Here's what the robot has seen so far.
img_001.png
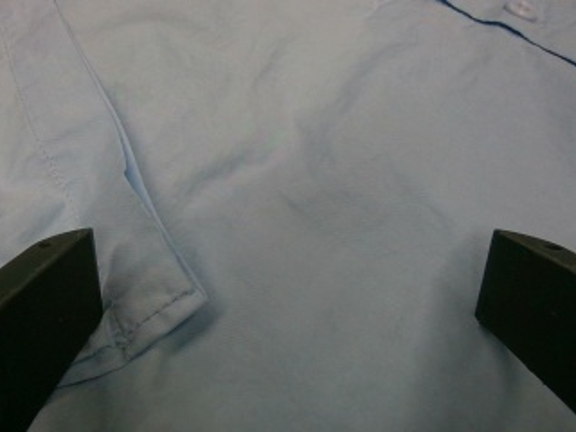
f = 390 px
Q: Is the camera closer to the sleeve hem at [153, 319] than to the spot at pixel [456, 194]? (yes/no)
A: Yes
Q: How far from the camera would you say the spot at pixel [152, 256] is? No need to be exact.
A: About 100 millimetres
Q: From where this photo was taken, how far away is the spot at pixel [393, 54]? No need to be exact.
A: About 140 millimetres
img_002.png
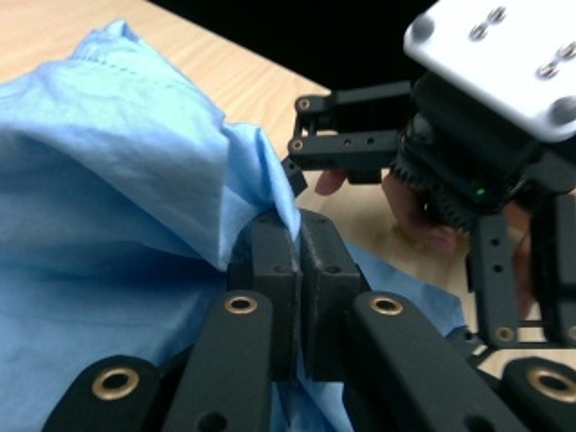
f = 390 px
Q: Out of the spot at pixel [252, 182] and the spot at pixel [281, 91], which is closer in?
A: The spot at pixel [252, 182]
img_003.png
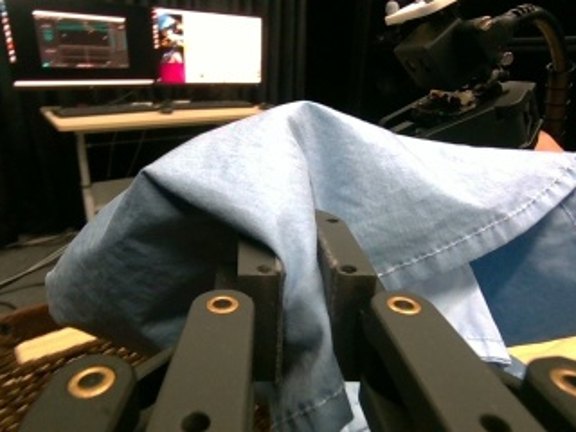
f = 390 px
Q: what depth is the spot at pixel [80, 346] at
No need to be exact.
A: About 332 millimetres
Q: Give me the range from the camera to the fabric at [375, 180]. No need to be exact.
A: About 116 millimetres
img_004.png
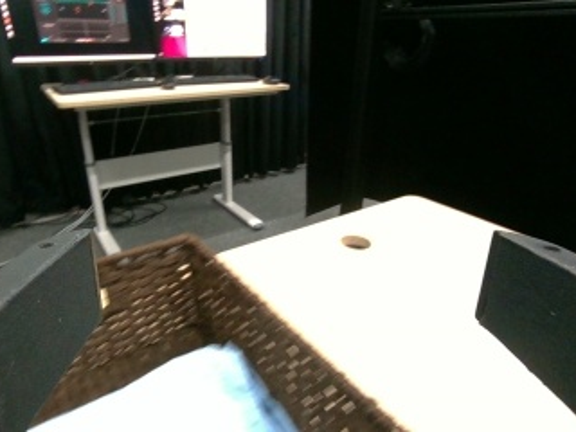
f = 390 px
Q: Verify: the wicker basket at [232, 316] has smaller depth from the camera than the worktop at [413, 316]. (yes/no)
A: Yes
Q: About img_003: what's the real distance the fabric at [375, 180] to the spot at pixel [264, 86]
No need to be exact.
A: About 2554 millimetres
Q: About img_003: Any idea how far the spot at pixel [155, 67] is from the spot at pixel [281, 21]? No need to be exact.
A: About 902 millimetres
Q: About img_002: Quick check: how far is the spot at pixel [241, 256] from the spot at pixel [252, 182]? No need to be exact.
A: About 21 millimetres
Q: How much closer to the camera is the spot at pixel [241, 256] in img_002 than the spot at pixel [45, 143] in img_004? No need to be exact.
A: 1841 millimetres
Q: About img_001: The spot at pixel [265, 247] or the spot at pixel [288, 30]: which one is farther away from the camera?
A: The spot at pixel [288, 30]
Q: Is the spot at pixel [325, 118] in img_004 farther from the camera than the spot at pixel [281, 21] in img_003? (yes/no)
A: No
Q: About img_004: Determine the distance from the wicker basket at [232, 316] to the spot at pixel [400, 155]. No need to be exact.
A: About 1565 millimetres
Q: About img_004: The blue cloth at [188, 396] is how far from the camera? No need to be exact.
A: About 297 millimetres
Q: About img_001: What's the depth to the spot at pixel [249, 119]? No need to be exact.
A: About 123 millimetres
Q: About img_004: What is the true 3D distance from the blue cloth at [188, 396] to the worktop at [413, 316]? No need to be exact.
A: About 286 millimetres
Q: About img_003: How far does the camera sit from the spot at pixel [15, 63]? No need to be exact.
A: About 1559 millimetres
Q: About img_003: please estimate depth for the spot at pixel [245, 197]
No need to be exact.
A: About 90 millimetres
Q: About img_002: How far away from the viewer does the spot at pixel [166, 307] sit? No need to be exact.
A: About 161 millimetres
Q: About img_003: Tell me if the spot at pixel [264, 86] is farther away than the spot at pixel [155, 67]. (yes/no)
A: Yes
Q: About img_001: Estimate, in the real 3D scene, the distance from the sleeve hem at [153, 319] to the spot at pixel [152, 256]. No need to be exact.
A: About 17 millimetres
